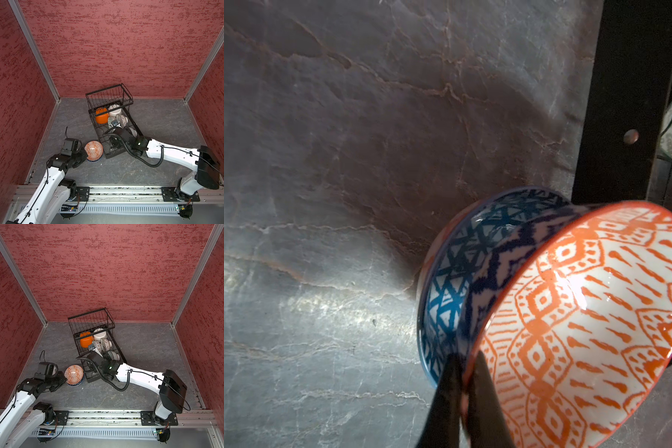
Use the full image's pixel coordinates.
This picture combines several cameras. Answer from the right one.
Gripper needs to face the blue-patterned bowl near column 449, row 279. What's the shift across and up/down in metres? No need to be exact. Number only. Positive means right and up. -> (+0.00, +0.02)
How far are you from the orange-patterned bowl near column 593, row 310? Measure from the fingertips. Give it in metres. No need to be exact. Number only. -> 0.09
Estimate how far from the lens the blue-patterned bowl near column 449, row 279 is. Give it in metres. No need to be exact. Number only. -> 0.10
